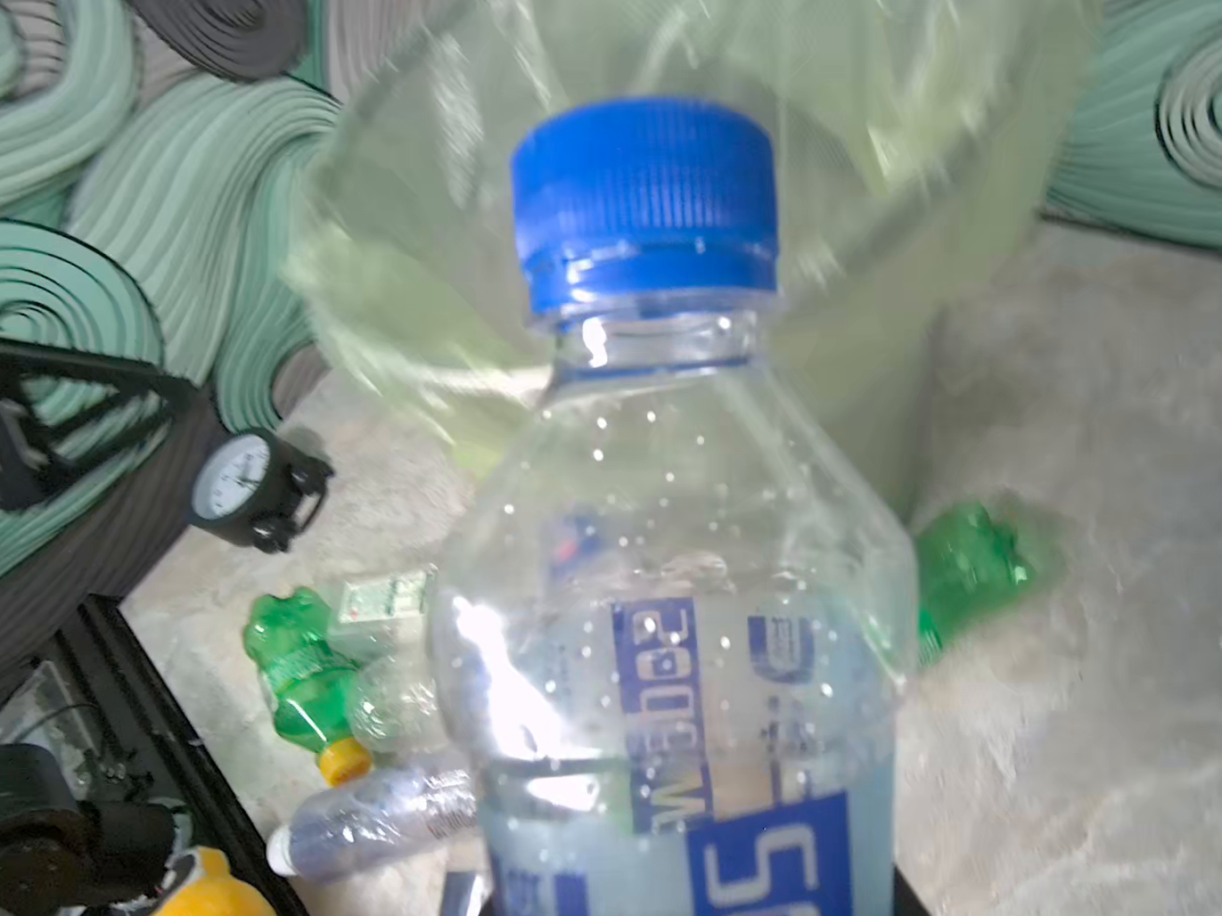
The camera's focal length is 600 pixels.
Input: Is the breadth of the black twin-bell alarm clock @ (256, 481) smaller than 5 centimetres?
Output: No.
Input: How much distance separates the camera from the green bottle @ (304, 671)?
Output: Around 42.8 centimetres.
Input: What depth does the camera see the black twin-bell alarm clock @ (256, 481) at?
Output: Around 57.0 centimetres.
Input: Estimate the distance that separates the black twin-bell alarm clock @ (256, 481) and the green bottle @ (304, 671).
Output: Around 24.1 centimetres.
